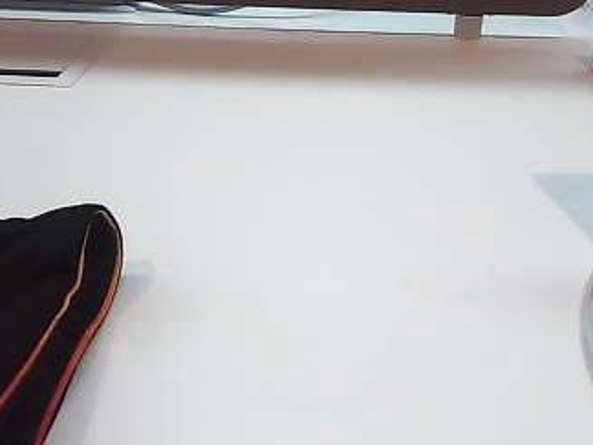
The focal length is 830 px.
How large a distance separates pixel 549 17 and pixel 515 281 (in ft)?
1.41

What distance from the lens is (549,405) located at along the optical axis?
12.89 inches

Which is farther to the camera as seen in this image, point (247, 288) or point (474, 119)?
point (474, 119)

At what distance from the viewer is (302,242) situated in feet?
1.42

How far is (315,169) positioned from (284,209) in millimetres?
54

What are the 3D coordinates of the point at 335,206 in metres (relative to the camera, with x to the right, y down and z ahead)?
(0.022, -0.009, 0.470)

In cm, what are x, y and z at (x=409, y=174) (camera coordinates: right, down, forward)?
(6.8, -2.9, 50.3)

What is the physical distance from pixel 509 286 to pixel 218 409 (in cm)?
16.0

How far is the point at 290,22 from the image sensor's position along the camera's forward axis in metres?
0.77

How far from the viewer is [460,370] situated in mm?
345

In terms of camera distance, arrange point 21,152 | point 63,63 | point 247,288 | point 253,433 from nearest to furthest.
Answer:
point 253,433 < point 247,288 < point 21,152 < point 63,63

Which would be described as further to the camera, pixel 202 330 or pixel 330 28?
pixel 330 28

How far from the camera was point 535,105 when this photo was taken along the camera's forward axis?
603mm

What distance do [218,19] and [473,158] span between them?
1.127 ft

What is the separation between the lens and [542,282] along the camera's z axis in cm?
40.2

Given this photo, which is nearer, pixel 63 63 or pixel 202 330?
pixel 202 330

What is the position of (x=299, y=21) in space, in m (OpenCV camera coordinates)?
(0.003, -0.185, 0.771)

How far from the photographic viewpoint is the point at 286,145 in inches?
21.17

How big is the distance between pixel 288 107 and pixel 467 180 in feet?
0.51

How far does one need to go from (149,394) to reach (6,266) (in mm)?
84

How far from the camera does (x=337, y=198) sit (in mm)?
476

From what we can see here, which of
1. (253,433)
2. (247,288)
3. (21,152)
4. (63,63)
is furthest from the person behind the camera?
(63,63)

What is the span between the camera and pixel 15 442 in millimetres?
286
